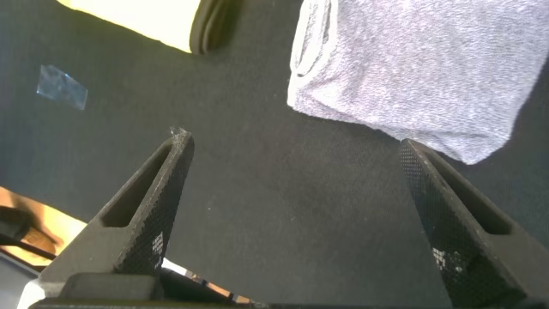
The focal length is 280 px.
> From this vantage point, how far off is the grey towel near <421, 69>? A rough figure will do. Say it as you would aloud.
Eighteen centimetres
> Depth reading at the spot at pixel <456, 84>? A rough figure will do. Say it as you would aloud.
Eighteen centimetres
> What is the true 3D distance from the spot at pixel <108, 94> to the grey towel near <421, 69>? A rough figure will do. Say it as you would aloud.
Twenty-nine centimetres
